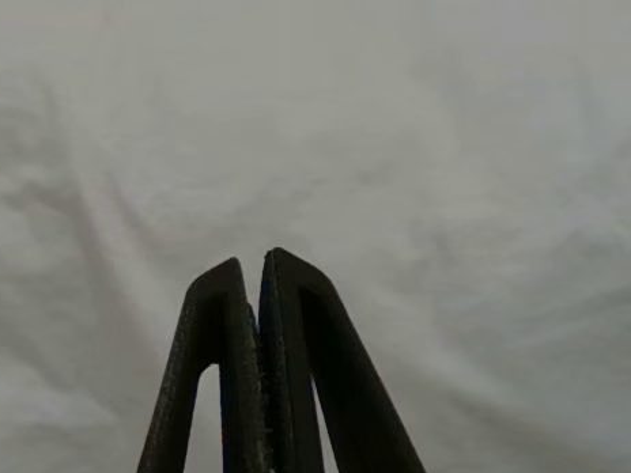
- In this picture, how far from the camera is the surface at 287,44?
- 450 mm
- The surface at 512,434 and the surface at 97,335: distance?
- 204 mm
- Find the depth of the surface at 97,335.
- 426 mm
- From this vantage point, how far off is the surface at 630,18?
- 471 mm
